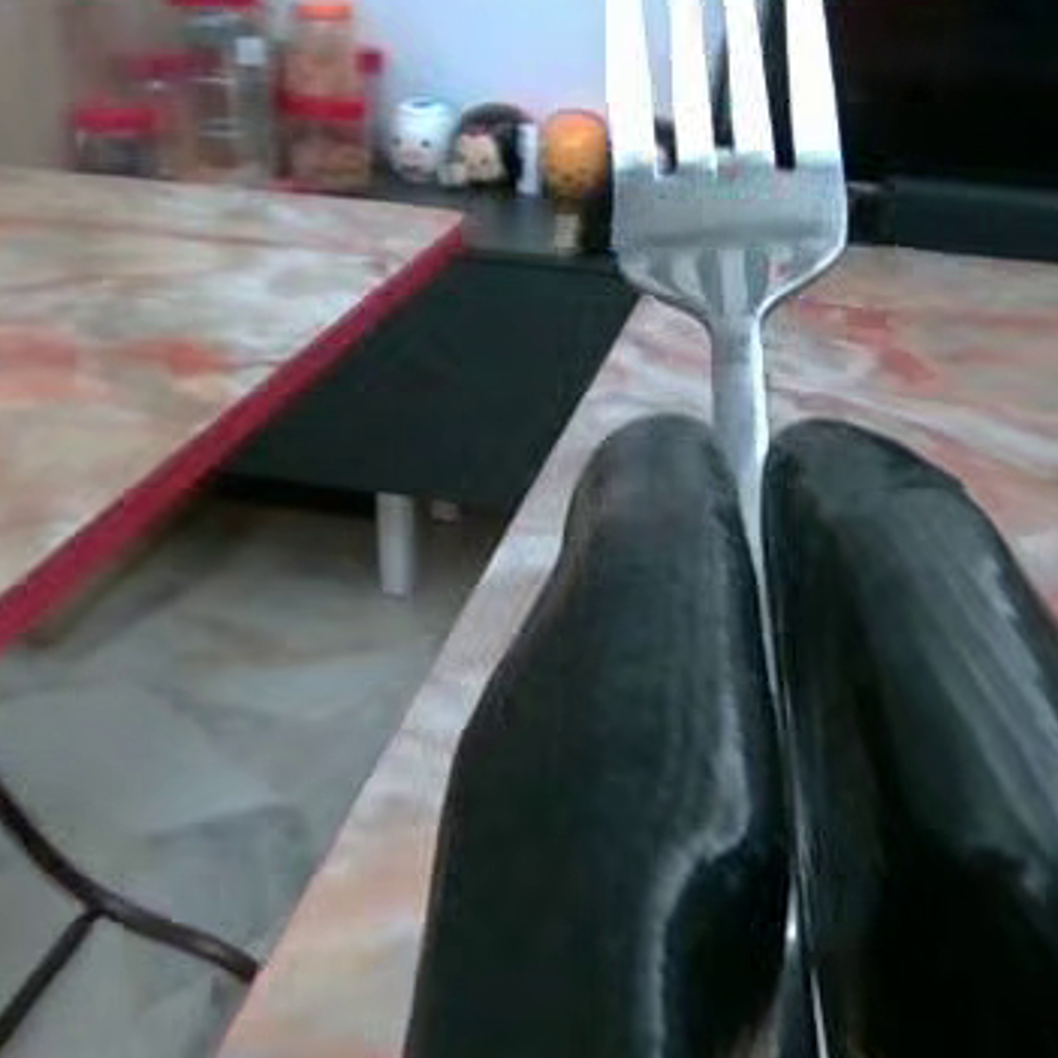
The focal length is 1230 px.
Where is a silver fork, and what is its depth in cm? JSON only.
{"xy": [727, 233], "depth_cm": 12.4}
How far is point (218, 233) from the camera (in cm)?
83.3
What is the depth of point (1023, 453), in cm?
53.5
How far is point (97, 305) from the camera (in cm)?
65.4
